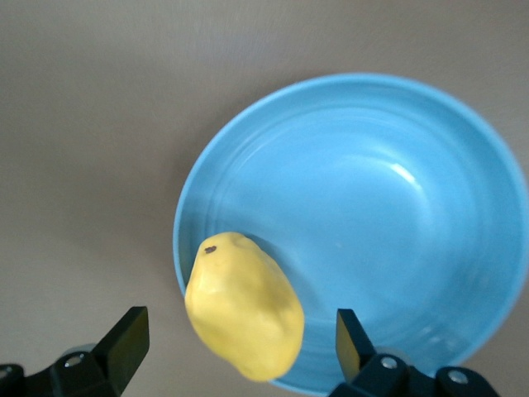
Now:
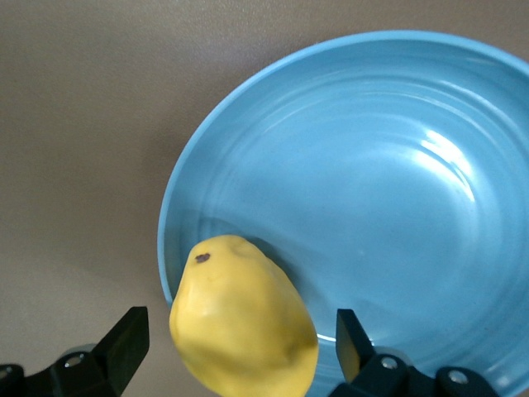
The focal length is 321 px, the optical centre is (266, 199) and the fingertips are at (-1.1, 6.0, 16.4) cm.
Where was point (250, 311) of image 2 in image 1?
[249, 290]
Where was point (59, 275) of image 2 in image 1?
[85, 270]
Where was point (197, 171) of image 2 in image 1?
[205, 181]
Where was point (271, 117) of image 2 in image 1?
[263, 136]
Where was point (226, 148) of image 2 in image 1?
[228, 162]
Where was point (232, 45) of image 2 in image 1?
[231, 81]
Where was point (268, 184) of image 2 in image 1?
[262, 190]
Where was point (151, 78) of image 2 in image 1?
[166, 108]
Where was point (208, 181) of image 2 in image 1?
[213, 189]
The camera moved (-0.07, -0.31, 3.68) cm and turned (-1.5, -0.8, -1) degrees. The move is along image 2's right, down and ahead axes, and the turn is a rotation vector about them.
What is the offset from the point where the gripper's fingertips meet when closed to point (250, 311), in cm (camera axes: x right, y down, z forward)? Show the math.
In image 1: (249, 290)
Lens distortion: small
With the camera's turn undone = (249, 290) rotated by (1.5, 0.8, 1) degrees = (252, 281)
Parallax in y = 281 - 311 = -30 px
Pixels from centre = 281 - 199 = 82 px
Depth = (focal length * move down - pixels from centre * move ahead) / parallax = (321 * (-0.31) - 82 * 3.68) / (-30) = (-99.51 - 301.76) / (-30) = -401.27 / (-30) = 13.4 cm
Right of the camera = (x - centre x) * depth / focal length = (250 - 266) * 13.4 / 321 = -0.7 cm
Down from the camera = (y - centre y) * depth / focal length = (311 - 199) * 13.4 / 321 = 4.7 cm
From the fingertips = (right, down, depth) - fingertips = (-0.7, 4.7, 13.4) - (-1.1, 6.0, 16.4) = (0.4, -1.3, -3.0) cm
Would the fingertips close on that exact spot? maybe
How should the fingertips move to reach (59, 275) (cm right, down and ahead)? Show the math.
In image 1: (85, 270)
Lens distortion: small
With the camera's turn undone = (85, 270) rotated by (1.5, 0.8, 1) degrees = (91, 258)
Parallax in x = 91 - 59 = 32 px
Pixels from centre = 91 - 266 = -175 px
Depth = (focal length * move right - pixels from centre * move ahead) / parallax = (321 * (-0.07) - (-175) * 3.68) / 32 = (-22.47 - (-644)) / 32 = 621.53 / 32 = 19.4 cm
Right of the camera ~ -12.7 cm
Down from the camera ~ 4.6 cm
From the fingertips = (right, down, depth) - fingertips = (-12.7, 4.6, 19.4) - (-1.1, 6.0, 16.4) = (-11.6, -1.4, 3.0) cm
Would the fingertips close on that exact spot? no
